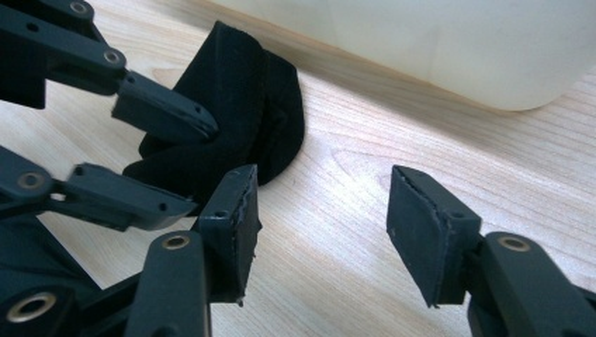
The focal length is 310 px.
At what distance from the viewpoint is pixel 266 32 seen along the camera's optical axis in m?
0.211

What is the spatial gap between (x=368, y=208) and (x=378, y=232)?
0.49 inches

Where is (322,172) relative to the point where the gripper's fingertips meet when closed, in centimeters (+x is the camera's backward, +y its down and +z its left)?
(-5.2, -0.4, -0.5)

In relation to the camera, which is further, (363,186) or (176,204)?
(363,186)

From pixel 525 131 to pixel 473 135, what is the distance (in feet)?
0.075

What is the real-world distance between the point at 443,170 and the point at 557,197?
0.154 feet

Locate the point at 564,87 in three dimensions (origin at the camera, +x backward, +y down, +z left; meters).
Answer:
(-0.127, -0.034, -0.112)

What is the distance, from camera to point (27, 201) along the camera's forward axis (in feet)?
0.296

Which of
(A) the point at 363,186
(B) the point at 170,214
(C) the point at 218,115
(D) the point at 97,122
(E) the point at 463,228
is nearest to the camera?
(E) the point at 463,228

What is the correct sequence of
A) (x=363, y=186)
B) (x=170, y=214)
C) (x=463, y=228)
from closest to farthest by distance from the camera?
1. (x=463, y=228)
2. (x=170, y=214)
3. (x=363, y=186)

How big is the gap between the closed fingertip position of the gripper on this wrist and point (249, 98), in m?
0.051

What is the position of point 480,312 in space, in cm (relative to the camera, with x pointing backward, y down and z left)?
(-6.5, 3.1, -3.9)

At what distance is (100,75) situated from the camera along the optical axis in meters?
0.120

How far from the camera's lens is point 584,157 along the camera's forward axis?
13.5 centimetres

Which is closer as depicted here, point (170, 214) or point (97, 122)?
point (170, 214)

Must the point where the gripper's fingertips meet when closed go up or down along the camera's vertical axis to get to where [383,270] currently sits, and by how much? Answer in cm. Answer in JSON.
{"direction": "down", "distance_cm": 4.0}

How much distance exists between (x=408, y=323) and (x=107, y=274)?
16.3cm

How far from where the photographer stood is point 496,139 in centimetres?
14.7

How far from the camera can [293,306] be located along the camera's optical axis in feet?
0.471

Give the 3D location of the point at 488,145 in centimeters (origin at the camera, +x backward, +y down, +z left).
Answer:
(-14.8, -1.1, -9.3)

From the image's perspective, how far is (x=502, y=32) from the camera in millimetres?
110

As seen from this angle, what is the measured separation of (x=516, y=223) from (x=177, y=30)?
0.829 ft

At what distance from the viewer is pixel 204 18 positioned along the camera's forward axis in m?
0.233

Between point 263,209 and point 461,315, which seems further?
point 263,209

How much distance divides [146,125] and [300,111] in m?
0.081

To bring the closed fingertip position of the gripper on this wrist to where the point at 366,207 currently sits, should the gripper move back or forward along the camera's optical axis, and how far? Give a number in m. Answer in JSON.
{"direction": "forward", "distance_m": 0.039}

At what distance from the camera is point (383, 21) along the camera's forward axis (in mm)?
140
